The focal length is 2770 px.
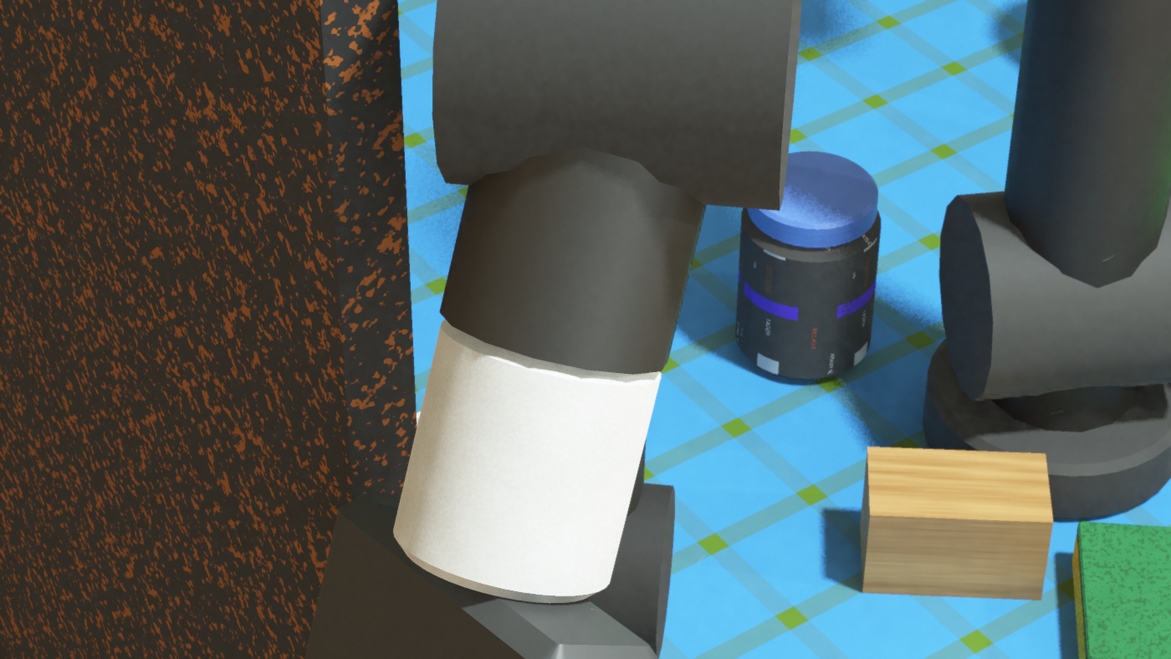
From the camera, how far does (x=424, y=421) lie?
0.632 meters

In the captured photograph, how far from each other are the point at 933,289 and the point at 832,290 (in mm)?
118

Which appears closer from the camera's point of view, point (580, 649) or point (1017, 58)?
point (580, 649)

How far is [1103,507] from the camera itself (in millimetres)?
1316

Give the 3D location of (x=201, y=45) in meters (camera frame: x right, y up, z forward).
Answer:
(-0.095, 0.070, 0.681)

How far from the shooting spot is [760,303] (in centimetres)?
137.5

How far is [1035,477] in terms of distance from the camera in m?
1.272

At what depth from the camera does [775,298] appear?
1366 mm

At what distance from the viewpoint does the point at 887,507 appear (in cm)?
125.6

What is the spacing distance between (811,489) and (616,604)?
0.916 feet

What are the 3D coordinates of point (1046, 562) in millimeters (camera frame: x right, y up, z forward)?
(211, -106, 1264)

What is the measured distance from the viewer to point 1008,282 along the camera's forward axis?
125.8 centimetres

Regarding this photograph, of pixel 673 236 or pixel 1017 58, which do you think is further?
pixel 1017 58

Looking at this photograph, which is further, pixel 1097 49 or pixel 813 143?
pixel 813 143

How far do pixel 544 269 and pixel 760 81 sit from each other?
0.064 metres

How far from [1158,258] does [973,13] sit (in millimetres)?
429

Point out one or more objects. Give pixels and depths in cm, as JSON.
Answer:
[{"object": "jar", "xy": [810, 270], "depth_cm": 134.8}]

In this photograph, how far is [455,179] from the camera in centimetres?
62.2
